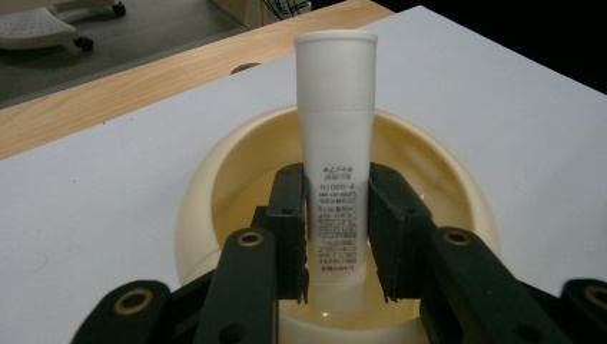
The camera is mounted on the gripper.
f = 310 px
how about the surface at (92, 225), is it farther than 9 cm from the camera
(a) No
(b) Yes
b
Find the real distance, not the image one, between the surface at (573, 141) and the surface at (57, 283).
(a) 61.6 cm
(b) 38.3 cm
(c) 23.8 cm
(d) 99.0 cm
b
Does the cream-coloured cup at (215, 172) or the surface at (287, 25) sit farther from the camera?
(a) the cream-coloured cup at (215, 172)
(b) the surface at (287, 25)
b
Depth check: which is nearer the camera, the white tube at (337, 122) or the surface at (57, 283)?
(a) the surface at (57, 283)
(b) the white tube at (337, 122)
b
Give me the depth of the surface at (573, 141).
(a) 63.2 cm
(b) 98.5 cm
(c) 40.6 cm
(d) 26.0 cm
d
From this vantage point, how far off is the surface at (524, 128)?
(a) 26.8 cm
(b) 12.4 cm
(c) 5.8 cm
a
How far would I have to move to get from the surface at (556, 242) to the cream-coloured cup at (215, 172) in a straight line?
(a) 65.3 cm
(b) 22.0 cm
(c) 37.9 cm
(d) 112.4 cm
b
